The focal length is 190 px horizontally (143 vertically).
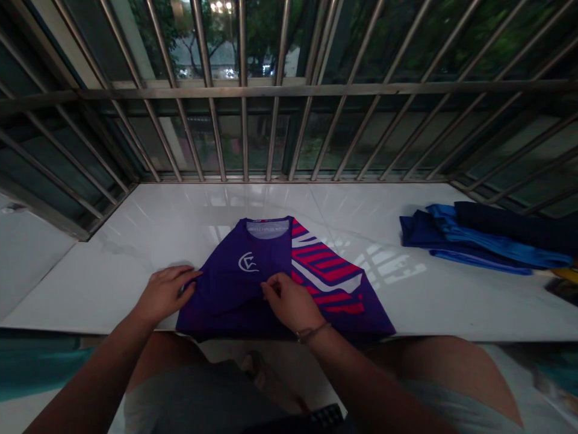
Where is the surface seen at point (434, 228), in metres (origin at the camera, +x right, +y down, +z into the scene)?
(0.417, 0.044, 0.675)

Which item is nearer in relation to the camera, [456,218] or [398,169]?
[456,218]

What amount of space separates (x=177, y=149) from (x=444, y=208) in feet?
7.306

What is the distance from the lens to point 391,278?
1689 mm

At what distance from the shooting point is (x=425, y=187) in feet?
3.415

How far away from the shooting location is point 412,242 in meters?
0.666

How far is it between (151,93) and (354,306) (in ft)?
3.044

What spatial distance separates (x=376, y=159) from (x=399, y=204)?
438mm

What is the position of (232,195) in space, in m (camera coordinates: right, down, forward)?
(-0.291, -0.142, 0.913)

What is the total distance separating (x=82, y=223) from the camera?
19.15 inches

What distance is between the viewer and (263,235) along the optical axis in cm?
60.3

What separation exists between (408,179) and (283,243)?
74.5cm

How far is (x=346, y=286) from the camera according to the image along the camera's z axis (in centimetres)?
52.3

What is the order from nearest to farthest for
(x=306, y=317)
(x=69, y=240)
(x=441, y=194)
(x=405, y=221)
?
(x=306, y=317) → (x=69, y=240) → (x=405, y=221) → (x=441, y=194)

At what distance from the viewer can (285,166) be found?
2.841 ft

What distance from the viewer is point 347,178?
0.923 meters

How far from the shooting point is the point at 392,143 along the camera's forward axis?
2.563 ft

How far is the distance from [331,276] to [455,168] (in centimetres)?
92.9

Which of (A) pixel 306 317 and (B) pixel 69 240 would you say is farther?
(B) pixel 69 240

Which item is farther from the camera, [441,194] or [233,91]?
[441,194]

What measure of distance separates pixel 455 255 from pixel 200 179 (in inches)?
36.26

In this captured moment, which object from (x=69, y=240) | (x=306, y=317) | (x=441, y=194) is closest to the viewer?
(x=306, y=317)

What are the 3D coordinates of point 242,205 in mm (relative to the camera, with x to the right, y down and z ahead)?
(-258, -82, 991)
